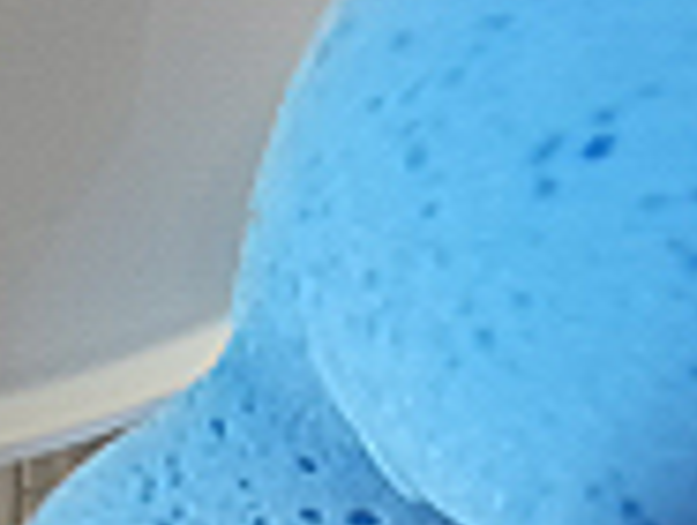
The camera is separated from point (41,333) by 20.0 centimetres.
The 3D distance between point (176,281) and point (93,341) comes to 2.9 centimetres.
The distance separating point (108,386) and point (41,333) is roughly 2.4 centimetres.
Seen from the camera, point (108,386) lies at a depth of 20.5 centimetres.
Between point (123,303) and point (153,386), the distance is 2.6 centimetres.
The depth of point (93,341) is 20.5 centimetres.
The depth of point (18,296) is 19.4 centimetres.
